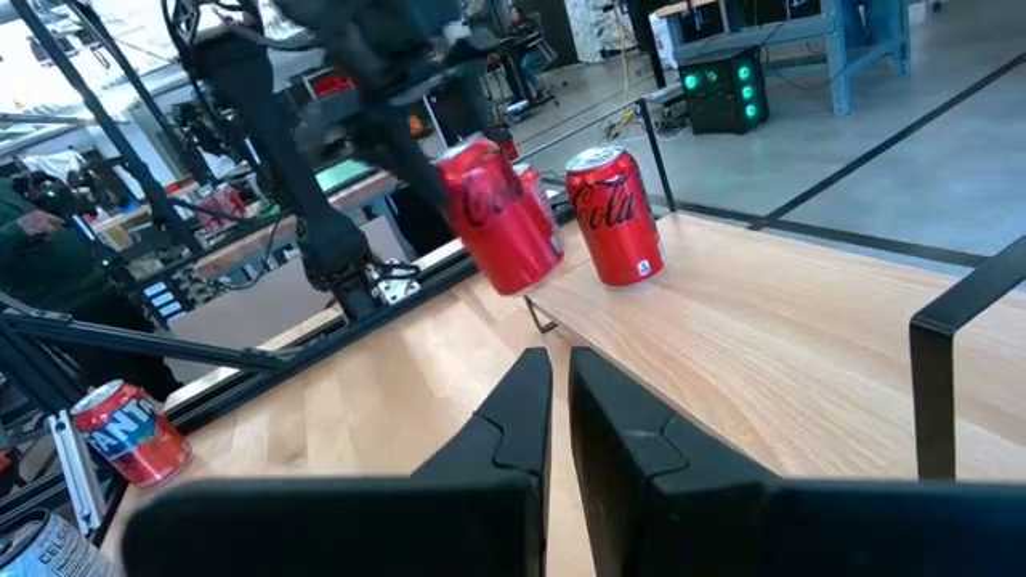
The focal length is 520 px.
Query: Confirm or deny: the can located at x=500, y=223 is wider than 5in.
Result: no
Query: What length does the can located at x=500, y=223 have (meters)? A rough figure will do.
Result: 0.12m
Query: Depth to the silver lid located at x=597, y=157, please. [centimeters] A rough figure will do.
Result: 46cm
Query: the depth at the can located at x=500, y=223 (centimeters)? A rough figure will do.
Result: 40cm
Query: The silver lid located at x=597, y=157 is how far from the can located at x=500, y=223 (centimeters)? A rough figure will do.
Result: 12cm
